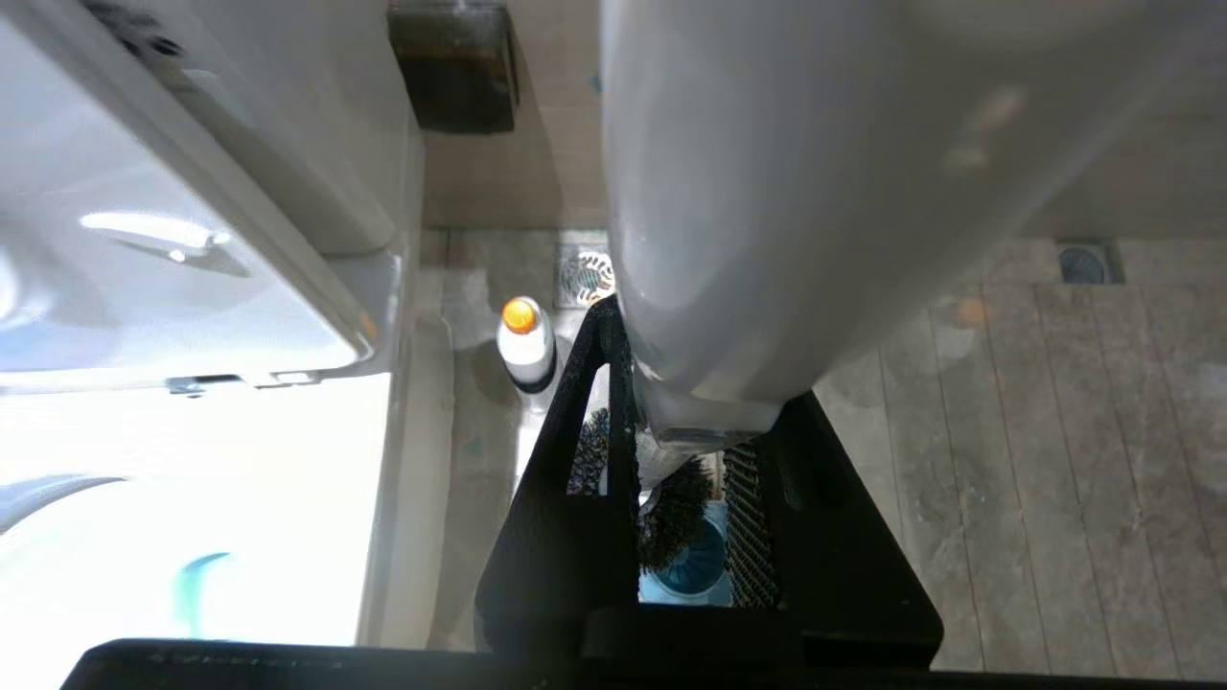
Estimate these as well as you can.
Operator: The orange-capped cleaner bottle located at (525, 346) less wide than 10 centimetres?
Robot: Yep.
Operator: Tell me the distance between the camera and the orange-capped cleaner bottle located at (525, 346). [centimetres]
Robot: 62.8
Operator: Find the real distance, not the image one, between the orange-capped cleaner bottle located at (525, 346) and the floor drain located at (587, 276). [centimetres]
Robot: 31.3
